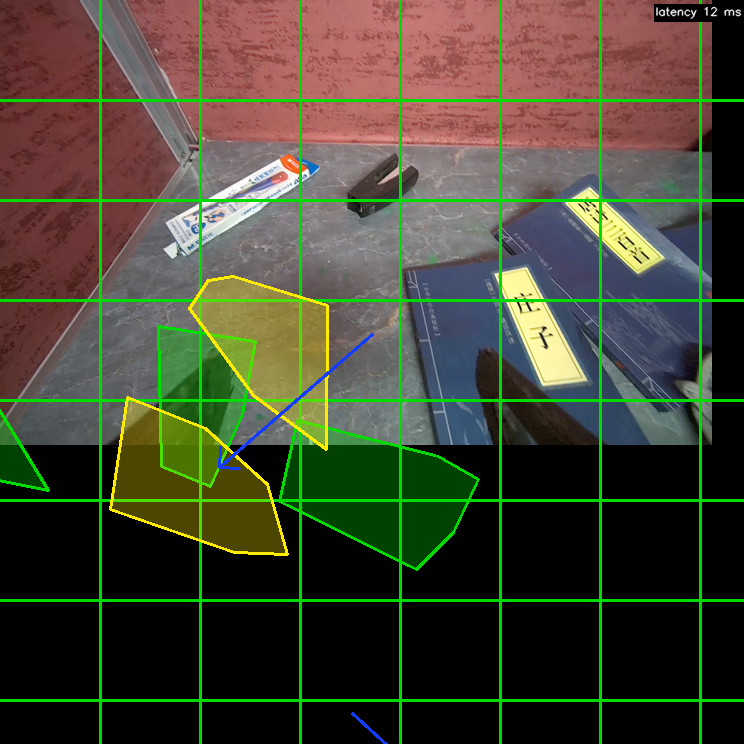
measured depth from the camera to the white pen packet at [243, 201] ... 322 mm
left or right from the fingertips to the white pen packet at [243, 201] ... left
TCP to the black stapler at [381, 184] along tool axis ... 246 mm
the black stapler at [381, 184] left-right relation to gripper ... right
